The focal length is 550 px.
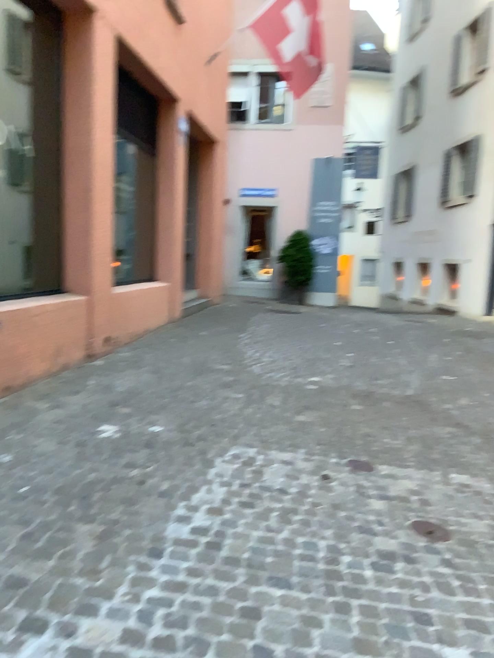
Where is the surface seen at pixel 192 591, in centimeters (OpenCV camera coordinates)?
(-20, 102, 207)

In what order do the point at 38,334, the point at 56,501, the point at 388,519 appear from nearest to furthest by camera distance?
the point at 56,501, the point at 388,519, the point at 38,334

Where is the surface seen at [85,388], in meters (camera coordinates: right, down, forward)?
(-1.33, 0.55, 4.53)

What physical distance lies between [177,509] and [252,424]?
4.93ft

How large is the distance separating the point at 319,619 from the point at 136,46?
2.16 metres

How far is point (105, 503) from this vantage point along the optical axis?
266 centimetres

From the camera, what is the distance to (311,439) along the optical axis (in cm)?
393

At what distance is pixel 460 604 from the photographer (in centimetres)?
221

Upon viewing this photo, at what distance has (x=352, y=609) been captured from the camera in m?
2.08

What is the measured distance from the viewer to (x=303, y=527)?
267 centimetres

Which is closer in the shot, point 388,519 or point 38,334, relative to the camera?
point 388,519

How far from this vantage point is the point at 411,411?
489cm

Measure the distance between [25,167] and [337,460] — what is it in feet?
11.5

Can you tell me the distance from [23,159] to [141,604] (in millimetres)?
3886

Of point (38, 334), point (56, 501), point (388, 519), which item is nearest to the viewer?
point (56, 501)

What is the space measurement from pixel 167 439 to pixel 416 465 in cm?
168

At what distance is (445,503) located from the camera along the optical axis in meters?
3.13

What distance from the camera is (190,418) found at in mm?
4086

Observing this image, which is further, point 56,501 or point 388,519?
point 388,519

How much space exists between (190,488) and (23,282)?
278 centimetres

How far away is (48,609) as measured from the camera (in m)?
1.87

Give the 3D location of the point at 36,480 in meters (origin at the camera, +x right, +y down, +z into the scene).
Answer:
(-1.08, 0.82, 2.82)
